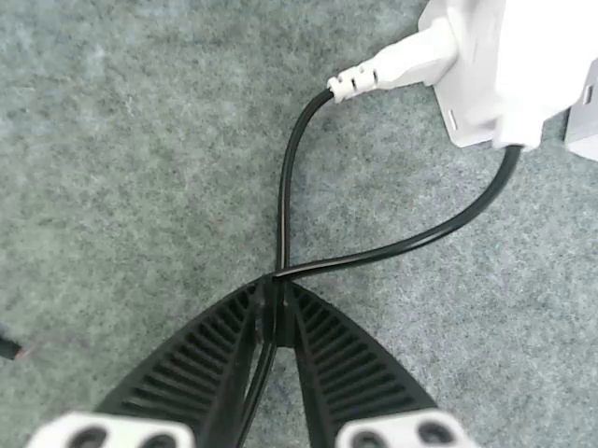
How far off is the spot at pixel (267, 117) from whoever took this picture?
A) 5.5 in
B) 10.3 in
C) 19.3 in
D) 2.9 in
A) 5.5 in
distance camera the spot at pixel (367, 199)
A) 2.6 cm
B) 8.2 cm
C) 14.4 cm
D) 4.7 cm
C) 14.4 cm
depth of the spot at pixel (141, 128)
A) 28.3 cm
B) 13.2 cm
B) 13.2 cm
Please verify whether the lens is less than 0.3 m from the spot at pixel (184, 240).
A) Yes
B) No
A) Yes
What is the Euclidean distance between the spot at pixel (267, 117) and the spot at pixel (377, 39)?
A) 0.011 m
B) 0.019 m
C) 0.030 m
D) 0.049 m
D) 0.049 m
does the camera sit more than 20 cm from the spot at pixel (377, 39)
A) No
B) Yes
A) No
